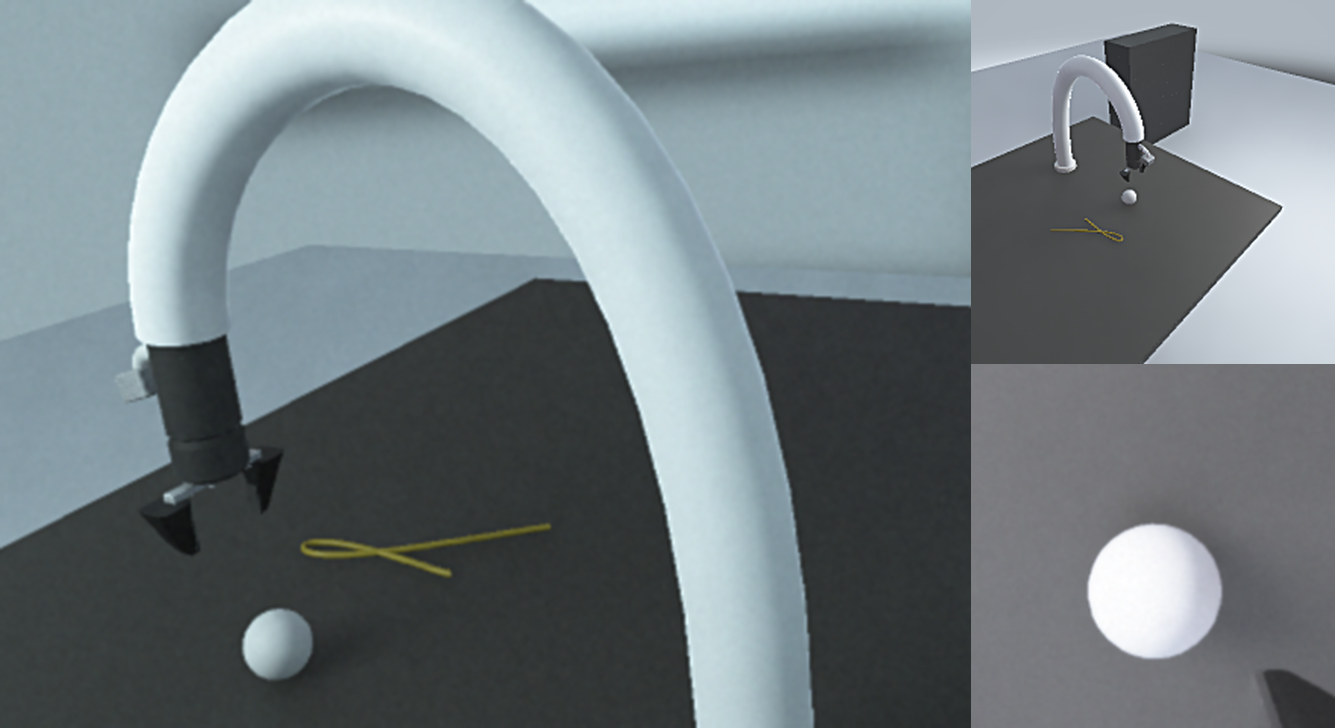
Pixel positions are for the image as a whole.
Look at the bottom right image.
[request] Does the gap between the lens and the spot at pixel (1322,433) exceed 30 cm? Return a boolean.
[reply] False
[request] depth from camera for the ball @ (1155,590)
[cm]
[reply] Approximately 19.5 cm
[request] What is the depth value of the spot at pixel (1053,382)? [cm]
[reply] Approximately 22.0 cm
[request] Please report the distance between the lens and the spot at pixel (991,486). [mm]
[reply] Approximately 237 mm
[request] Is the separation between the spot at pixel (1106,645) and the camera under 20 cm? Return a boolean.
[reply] False
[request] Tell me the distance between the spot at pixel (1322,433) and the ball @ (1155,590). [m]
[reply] Approximately 0.101 m
